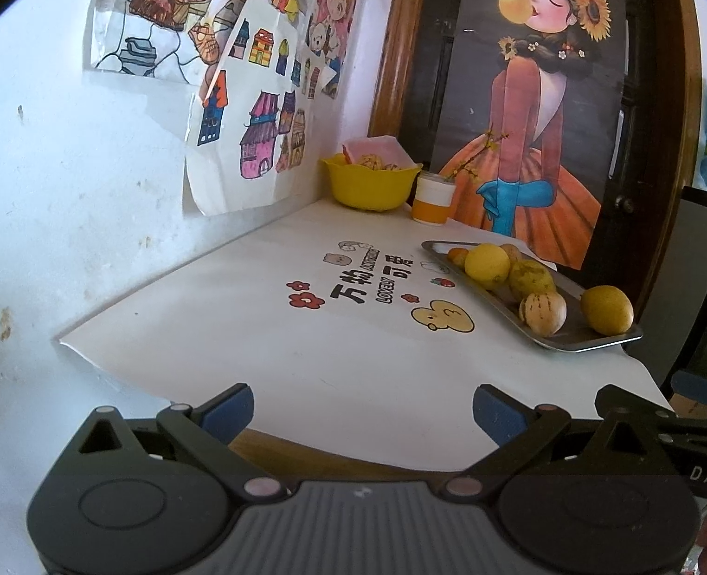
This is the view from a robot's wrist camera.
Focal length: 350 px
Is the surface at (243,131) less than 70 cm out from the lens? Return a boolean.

true

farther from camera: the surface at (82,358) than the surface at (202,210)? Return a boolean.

false

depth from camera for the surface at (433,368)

~23.0 cm

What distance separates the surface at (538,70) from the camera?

~79.5 cm

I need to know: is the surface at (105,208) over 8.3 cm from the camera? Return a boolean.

true

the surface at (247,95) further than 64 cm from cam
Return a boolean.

false

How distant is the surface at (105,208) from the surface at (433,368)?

~26.5 cm

